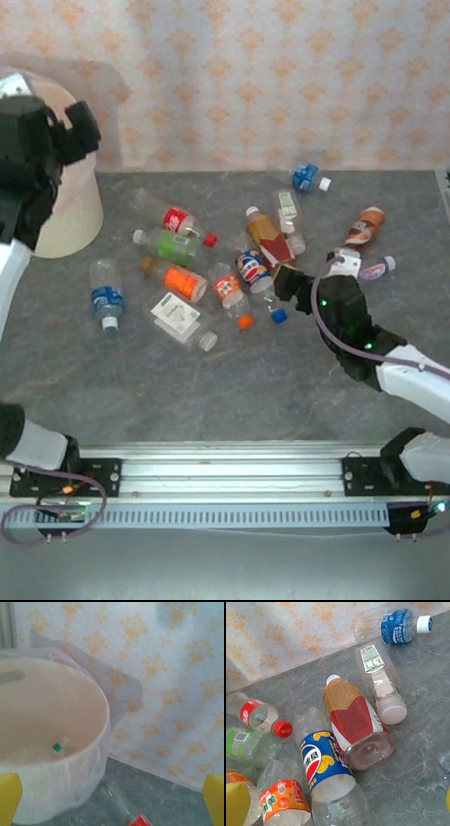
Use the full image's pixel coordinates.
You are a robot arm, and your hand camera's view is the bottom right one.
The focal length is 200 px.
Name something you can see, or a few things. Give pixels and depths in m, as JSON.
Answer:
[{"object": "red-label bottle", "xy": [355, 718], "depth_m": 0.254}, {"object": "Pepsi-label bottle", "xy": [320, 761], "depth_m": 0.243}]

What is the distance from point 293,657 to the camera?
56.1cm

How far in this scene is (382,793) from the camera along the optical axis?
9.68 inches

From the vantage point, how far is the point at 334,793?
217 millimetres

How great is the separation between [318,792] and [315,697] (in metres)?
0.246

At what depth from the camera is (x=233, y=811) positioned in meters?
0.083

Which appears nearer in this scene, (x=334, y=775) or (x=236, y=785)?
(x=236, y=785)

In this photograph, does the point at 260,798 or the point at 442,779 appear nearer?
the point at 442,779

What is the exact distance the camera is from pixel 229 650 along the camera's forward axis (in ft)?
1.840

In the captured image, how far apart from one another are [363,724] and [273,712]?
22.8 centimetres

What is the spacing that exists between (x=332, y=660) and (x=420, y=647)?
0.209 meters

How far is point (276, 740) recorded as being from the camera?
14.47 inches

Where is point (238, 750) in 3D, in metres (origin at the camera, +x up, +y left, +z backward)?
(-0.062, 0.168, -0.341)

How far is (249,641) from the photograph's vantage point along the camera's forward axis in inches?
21.03

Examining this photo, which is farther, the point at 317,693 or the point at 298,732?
the point at 317,693

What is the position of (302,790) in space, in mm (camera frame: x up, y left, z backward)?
(-105, 48, -273)

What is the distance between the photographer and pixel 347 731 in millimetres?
248

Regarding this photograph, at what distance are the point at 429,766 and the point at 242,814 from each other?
0.217 m
